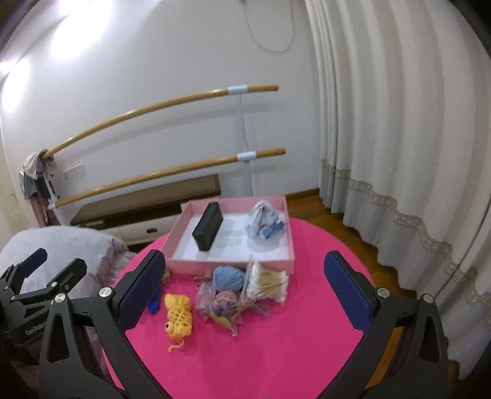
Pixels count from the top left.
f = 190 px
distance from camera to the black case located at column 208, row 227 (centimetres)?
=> 45.2 cm or so.
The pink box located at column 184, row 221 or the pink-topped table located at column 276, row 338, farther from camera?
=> The pink box is more distant.
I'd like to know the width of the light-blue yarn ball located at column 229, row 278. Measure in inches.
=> About 2.2 in, judging by the image.
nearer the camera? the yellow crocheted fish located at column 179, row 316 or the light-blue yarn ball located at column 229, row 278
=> Closer: the yellow crocheted fish
